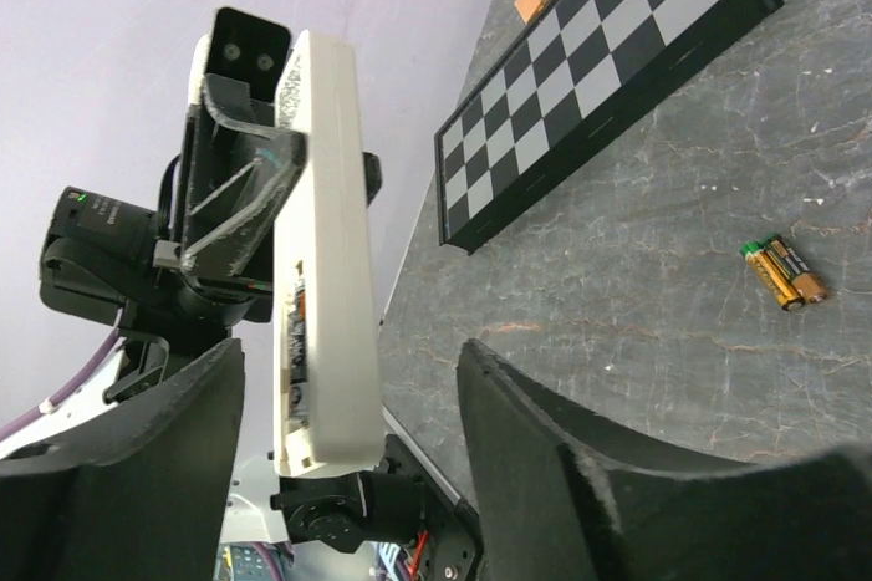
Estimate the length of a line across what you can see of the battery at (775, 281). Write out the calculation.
Real size ≈ 4.2 cm
Endpoints: (747, 244), (796, 308)
Size in the image = sqrt((796 - 747)^2 + (308 - 244)^2) = 81 px
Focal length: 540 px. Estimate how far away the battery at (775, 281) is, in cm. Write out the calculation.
Distance = focal length * real size / size in the image = 540 * 4.2 / 81 = 28.0 cm
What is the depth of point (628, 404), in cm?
34.8
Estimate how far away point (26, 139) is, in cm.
61.8
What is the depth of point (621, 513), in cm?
5.8
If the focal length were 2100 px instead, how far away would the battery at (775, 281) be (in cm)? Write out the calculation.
Distance = focal length * real size / size in the image = 2100 * 4.2 / 81 = 108.9 cm
